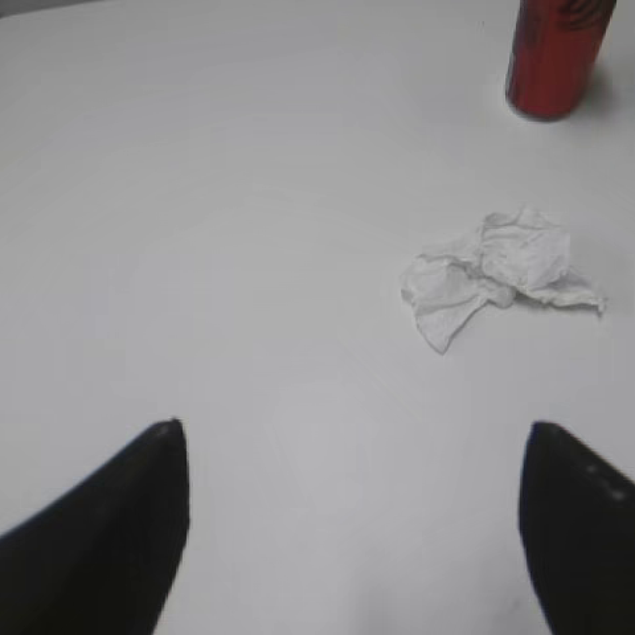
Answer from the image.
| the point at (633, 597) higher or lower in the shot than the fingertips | lower |
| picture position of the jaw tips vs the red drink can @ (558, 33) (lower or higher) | lower |
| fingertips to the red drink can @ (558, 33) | 36 cm |
